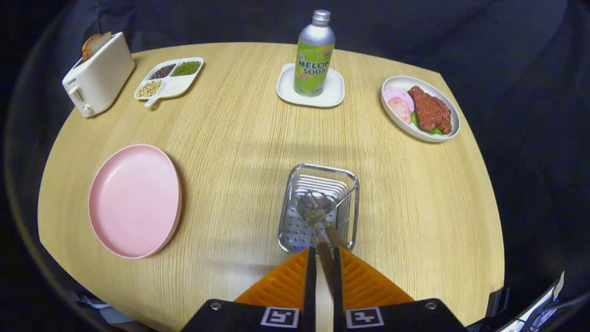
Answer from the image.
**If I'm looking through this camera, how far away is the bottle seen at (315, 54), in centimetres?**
The bottle seen at (315, 54) is at a depth of 31.1 centimetres.

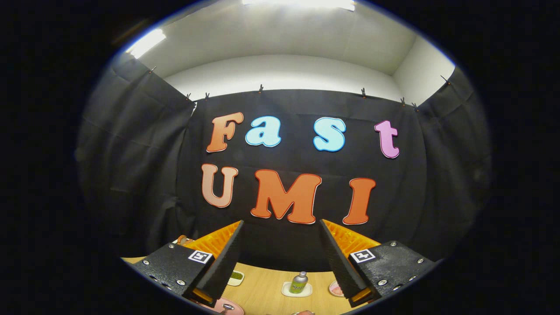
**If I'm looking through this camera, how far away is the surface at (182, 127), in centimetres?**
The surface at (182, 127) is at a depth of 92.6 centimetres.

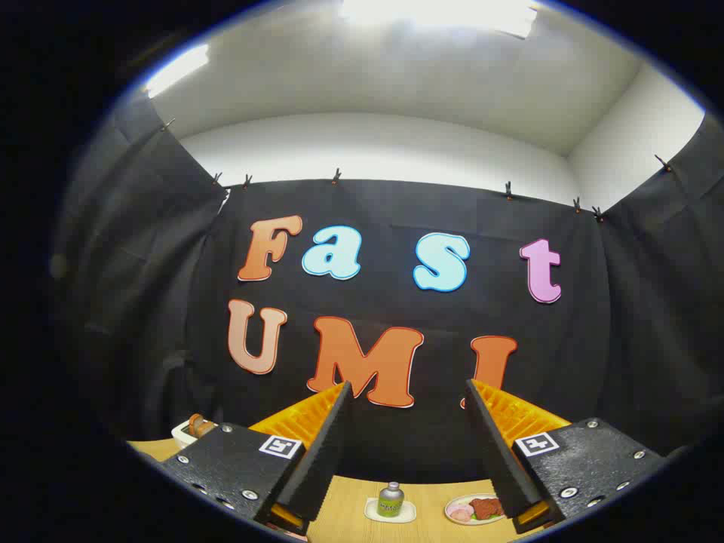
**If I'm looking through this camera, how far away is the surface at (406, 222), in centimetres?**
The surface at (406, 222) is at a depth of 86.0 centimetres.

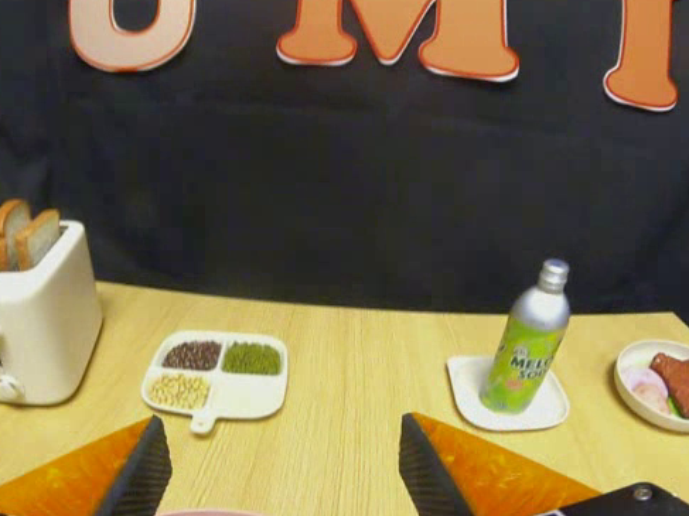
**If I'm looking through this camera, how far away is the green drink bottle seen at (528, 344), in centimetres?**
The green drink bottle seen at (528, 344) is at a depth of 42.7 centimetres.

